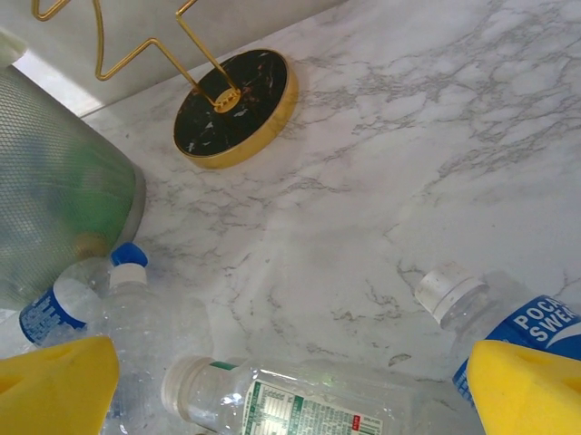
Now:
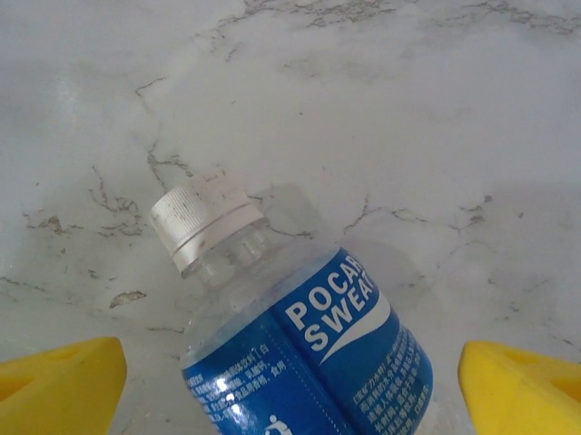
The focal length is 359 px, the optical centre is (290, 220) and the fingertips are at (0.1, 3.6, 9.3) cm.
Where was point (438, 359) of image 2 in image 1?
out of view
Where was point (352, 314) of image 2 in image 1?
[562, 323]
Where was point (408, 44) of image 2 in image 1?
[564, 164]
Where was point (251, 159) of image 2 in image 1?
[465, 260]
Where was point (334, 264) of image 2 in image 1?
[540, 298]
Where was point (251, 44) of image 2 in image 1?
[448, 193]
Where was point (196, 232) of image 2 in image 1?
[449, 291]
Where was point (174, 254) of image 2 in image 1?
[437, 307]
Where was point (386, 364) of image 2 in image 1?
out of view
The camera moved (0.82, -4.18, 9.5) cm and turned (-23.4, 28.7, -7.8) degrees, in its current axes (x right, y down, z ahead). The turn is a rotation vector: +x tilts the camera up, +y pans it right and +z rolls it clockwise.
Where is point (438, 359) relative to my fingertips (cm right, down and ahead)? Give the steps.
In image 1: out of view, so can't triangulate
Estimated depth ≈ 14.7 cm
Right of the camera = (x − centre x) × depth ÷ focal length = (438 − 290) × 14.7 ÷ 359 = 6.1 cm
Down from the camera = (y − centre y) × depth ÷ focal length = (359 − 220) × 14.7 ÷ 359 = 5.7 cm
From the fingertips = (right, down, depth) − fingertips = (6.1, 5.7, 14.7) − (0.1, 3.6, 9.3) = (6.0, 2.1, 5.4) cm
Would the fingertips close on that exact spot? no
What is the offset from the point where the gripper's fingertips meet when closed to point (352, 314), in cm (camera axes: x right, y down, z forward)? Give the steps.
In image 1: (562, 323)
Lens distortion: small
With the camera's turn undone = (562, 323) rotated by (23.4, -28.7, 7.8) degrees = (334, 183)
Parallax in y = 183 − 314 = -131 px
Pixels from centre = 183 − 220 = -37 px
Depth = (focal length × move down − pixels from centre × move ahead) ÷ parallax = (359 × (-4.18) − (-37) × 9.5) ÷ (-131) = (-1500.62 − (-351.5)) ÷ (-131) = -1149.12 ÷ (-131) = 8.8 cm
Right of the camera = (x − centre x) × depth ÷ focal length = (352 − 290) × 8.8 ÷ 359 = 1.5 cm
Down from the camera = (y − centre y) × depth ÷ focal length = (314 − 220) × 8.8 ÷ 359 = 2.3 cm
From the fingertips = (right, down, depth) − fingertips = (1.5, 2.3, 8.8) − (0.1, 3.6, 9.3) = (1.4, -1.3, -0.5) cm
Would the fingertips close on that exact spot? maybe
